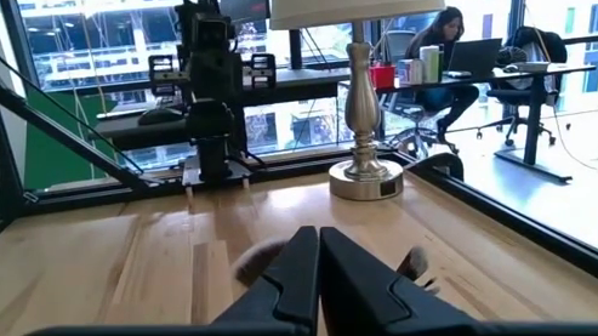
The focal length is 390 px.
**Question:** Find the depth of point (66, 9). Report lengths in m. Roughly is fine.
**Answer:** 3.36 meters

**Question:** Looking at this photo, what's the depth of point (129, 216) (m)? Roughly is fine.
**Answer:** 0.65 meters

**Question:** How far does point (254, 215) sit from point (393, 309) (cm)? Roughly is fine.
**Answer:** 57 centimeters

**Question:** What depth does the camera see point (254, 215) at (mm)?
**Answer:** 621 millimeters

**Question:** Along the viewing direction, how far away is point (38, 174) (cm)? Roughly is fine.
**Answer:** 265 centimeters

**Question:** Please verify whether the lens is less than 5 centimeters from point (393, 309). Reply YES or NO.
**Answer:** NO

